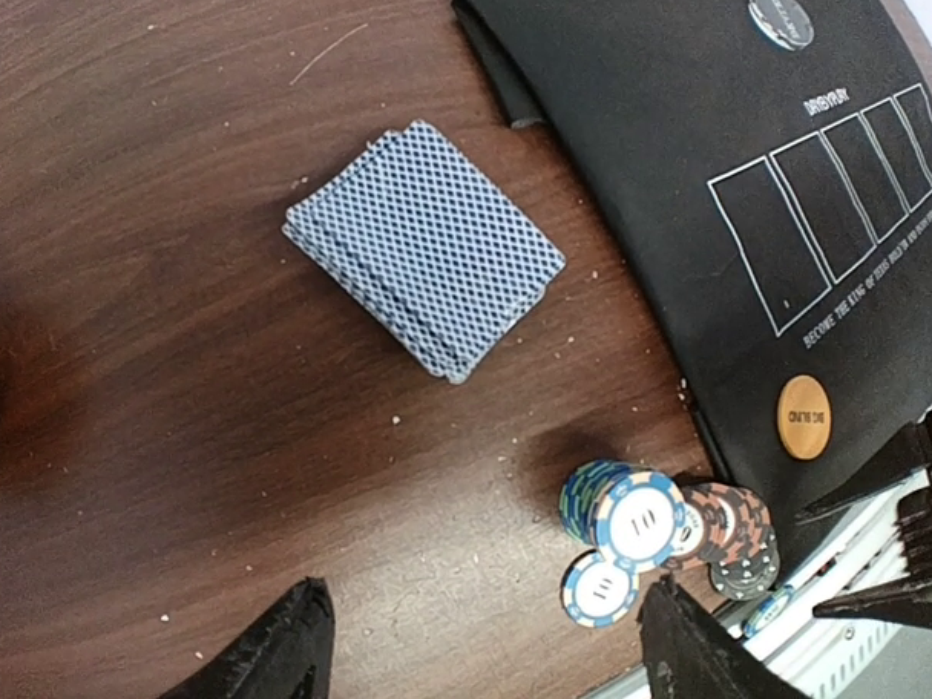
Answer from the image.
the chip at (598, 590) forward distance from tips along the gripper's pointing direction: 3.6 in.
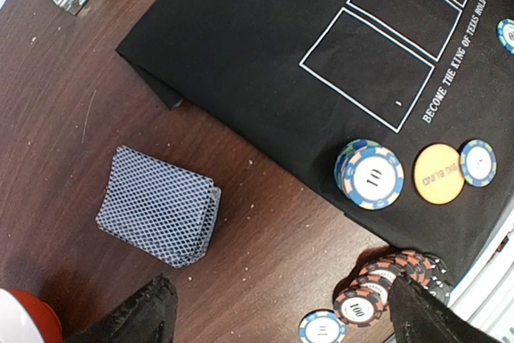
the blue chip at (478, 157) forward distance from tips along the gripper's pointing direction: 4.7 in.
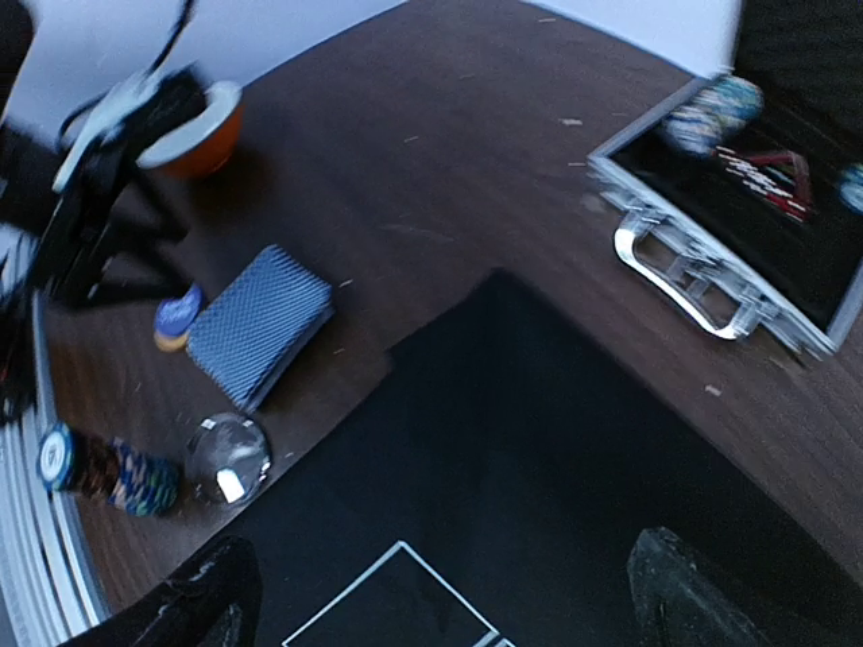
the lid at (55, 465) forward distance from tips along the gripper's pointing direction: 2.9 in.
